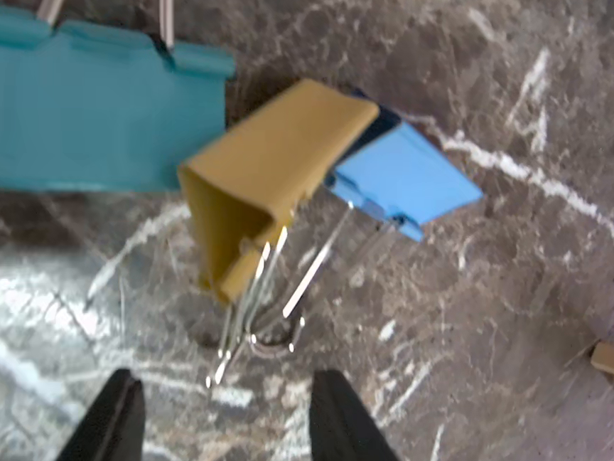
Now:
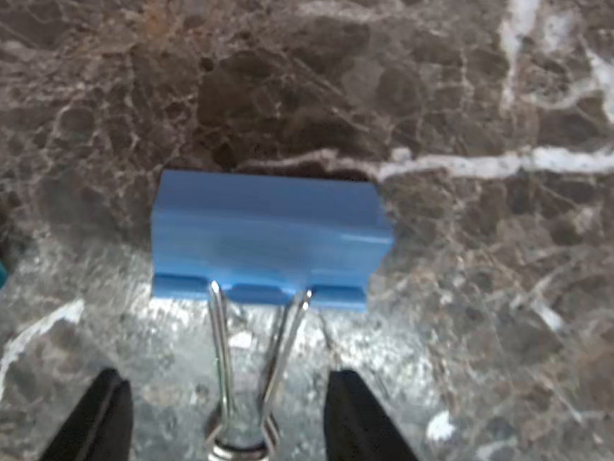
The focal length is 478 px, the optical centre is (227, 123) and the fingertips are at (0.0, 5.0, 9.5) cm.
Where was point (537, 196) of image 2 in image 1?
[491, 184]
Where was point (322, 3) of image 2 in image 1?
[479, 14]
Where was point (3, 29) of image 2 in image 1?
out of view
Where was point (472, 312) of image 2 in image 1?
[436, 252]
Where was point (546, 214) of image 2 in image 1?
[489, 196]
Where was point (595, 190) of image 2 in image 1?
[509, 187]
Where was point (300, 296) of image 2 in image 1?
[389, 221]
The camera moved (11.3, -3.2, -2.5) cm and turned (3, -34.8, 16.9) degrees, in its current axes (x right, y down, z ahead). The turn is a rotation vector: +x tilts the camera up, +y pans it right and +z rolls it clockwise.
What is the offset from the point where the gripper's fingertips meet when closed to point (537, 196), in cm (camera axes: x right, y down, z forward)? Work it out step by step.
Match in image 1: (491, 184)
Lens distortion: small
Corrected for the turn = (491, 184) rotated by (-3, 34.8, -16.9) degrees = (1220, 51)
Disparity in x = 1220 - 537 = 683 px
Pixels from centre = 1220 - 227 = 993 px
Depth = (focal length × move right - pixels from centre × move ahead) / disparity = (478 × 11.3 - 993 × (-2.5)) / 683 = (5401.4 - (-2482.5)) / 683 = 7883.9 / 683 = 11.5 cm
Right of the camera ≈ 7.5 cm
Down from the camera ≈ 1.6 cm
Offset = (right, down, depth) - fingertips = (7.5, 1.6, 11.5) - (0.0, 5.0, 9.5) = (7.5, -3.4, 2.0) cm
Would closing now pinch that exact spot? no
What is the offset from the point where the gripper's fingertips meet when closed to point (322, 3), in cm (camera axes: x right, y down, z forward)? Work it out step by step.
Match in image 1: (479, 14)
Lens distortion: small
Corrected for the turn = (479, 14) rotated by (-3, 34.8, -16.9) degrees = (1015, -225)
Disparity in x = 1015 - 322 = 693 px
Pixels from centre = 1015 - 227 = 788 px
Depth = (focal length × move right - pixels from centre × move ahead) / disparity = (478 × 11.3 - 788 × (-2.5)) / 693 = (5401.4 - (-1970)) / 693 = 7371.4 / 693 = 10.6 cm
Right of the camera ≈ 2.1 cm
Down from the camera ≈ -2.5 cm
Offset = (right, down, depth) - fingertips = (2.1, -2.5, 10.6) - (0.0, 5.0, 9.5) = (2.1, -7.5, 1.1) cm
Would closing now pinch that exact spot? no
